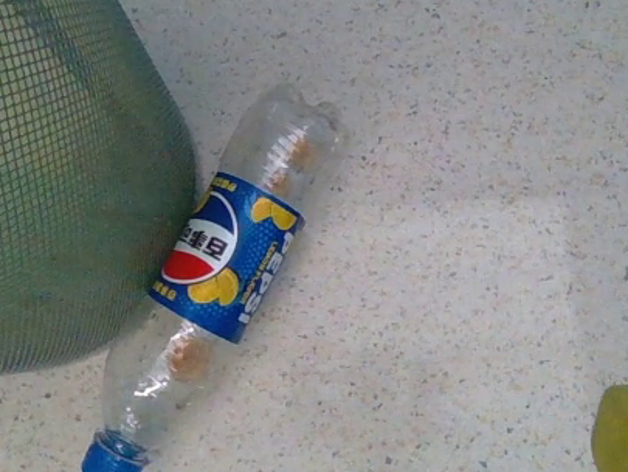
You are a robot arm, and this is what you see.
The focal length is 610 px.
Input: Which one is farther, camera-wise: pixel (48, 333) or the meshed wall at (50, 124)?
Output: pixel (48, 333)
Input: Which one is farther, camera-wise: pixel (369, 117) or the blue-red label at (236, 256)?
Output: pixel (369, 117)
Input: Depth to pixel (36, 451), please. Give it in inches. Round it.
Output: 14 inches
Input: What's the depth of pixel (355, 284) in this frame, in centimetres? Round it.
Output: 36 centimetres
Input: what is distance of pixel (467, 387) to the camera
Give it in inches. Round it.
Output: 14 inches
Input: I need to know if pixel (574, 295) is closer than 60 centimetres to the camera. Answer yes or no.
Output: yes
